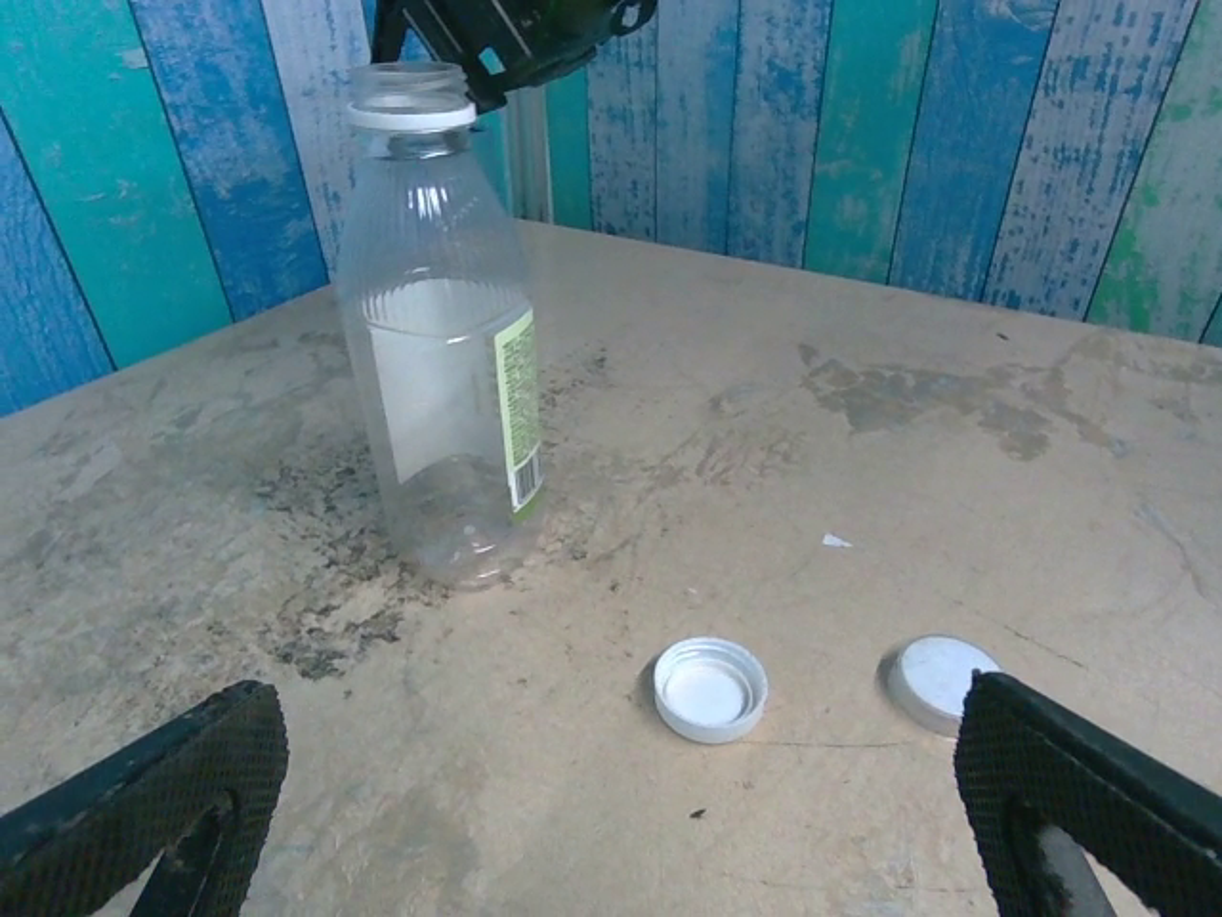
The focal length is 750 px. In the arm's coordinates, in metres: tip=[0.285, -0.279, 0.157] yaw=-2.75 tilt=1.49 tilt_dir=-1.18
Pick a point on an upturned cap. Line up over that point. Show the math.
Upturned cap: pixel (711, 688)
Going straight down, the gripper lands: below the image
Offset right in the image ≈ 0.031 m
Offset up in the image ≈ 0.125 m
Image right, in the arm's axes = (cos(yaw), sin(yaw)) = (cos(-2.75), sin(-2.75)) = (-0.924, -0.382)
Image up, in the arm's axes = (-sin(yaw), cos(yaw)) = (0.382, -0.924)
Move = offset right · image right + offset up · image up = 0.031 · (-0.924, -0.382) + 0.125 · (0.382, -0.924) = (0.019, -0.127) m
Goal = tip + move = (0.285, -0.279) + (0.019, -0.127) = (0.304, -0.406) m
Distance to move = √(0.019² + (-0.127)²) = 0.128 m
Lined up before moving (within 0.02 m)? 0.128 ≥ 0.02, so no
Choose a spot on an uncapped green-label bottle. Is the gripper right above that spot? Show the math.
Uncapped green-label bottle: pixel (449, 327)
Going straight down, the gripper lands: below the image
Offset right in the image ≈ -0.059 m
Offset up in the image ≈ 0.178 m
Image right, in the arm's axes = (cos(yaw), sin(yaw)) = (cos(-2.75), sin(-2.75)) = (-0.924, -0.382)
Image up, in the arm's axes = (-sin(yaw), cos(yaw)) = (0.382, -0.924)
Move = offset right · image right + offset up · image up = -0.059 · (-0.924, -0.382) + 0.178 · (0.382, -0.924) = (0.123, -0.142) m
Goal = tip + move = (0.285, -0.279) + (0.123, -0.142) = (0.408, -0.421) m
Distance to move = √(0.123² + (-0.142)²) = 0.188 m
Lined up (within 0.02 m)? 0.188 ≥ 0.02, so no
